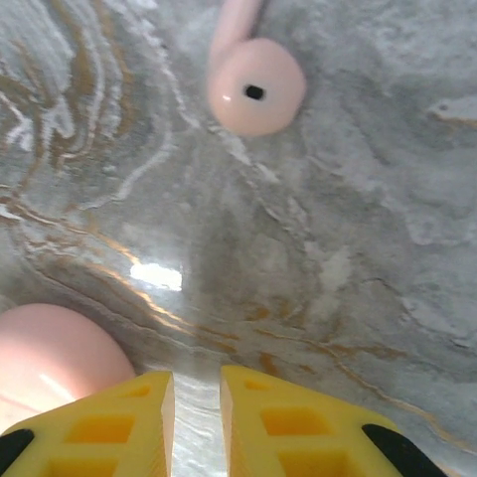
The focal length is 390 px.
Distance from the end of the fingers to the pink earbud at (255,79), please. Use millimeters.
70 mm
